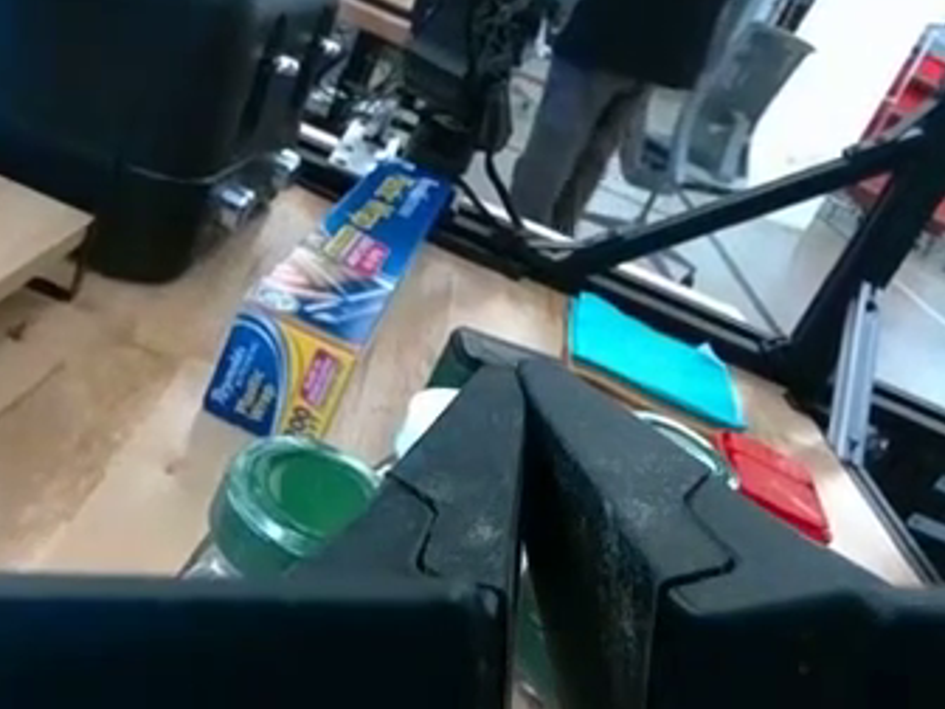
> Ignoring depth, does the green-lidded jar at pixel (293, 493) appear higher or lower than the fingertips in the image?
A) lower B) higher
A) lower
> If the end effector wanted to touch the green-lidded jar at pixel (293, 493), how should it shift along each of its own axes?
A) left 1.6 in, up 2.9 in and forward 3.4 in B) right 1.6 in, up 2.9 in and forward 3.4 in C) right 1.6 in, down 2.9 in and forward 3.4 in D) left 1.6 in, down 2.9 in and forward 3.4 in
D) left 1.6 in, down 2.9 in and forward 3.4 in
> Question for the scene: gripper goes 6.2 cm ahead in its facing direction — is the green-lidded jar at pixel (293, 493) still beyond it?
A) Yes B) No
A) Yes
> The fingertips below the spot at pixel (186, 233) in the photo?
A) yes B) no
A) yes
